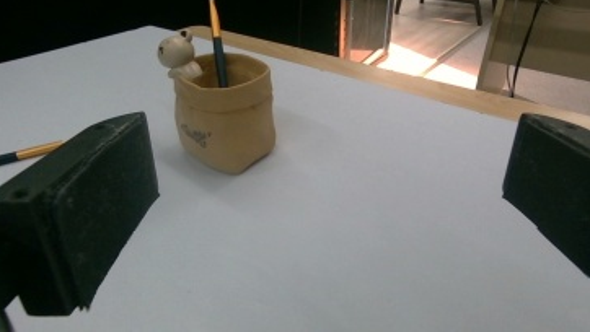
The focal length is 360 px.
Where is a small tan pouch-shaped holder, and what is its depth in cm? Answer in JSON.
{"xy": [224, 116], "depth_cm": 25.6}
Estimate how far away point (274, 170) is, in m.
0.29
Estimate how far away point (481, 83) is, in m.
1.54
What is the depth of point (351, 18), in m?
1.70
